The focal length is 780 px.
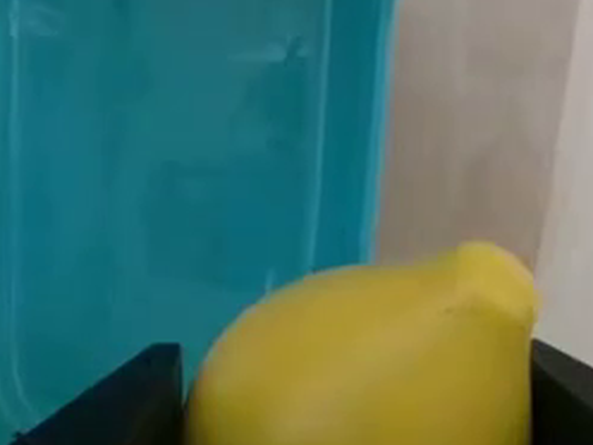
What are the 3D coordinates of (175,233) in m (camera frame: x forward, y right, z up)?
(0.196, -0.031, -0.003)

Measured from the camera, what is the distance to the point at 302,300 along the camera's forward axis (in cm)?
10.2

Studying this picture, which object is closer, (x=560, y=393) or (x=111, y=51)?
(x=560, y=393)

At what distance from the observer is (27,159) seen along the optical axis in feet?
0.63

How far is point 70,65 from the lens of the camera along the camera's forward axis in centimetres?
19.0

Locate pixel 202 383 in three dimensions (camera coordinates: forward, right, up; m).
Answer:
(0.101, -0.012, -0.021)

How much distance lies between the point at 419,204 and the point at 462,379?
107 millimetres

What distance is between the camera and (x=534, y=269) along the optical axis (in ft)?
0.65

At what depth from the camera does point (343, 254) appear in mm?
184

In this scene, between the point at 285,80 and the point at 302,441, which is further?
the point at 285,80

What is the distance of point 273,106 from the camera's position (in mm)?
191

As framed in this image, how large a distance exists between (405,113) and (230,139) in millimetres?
44

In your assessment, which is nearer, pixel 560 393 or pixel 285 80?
pixel 560 393

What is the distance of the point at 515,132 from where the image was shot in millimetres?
194

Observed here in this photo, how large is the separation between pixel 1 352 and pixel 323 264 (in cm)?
8.6

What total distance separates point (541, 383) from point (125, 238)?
0.13 m

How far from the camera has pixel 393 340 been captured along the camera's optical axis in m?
0.09

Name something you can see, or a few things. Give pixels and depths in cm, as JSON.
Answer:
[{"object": "yellow lemon", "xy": [364, 431], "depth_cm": 9.1}]
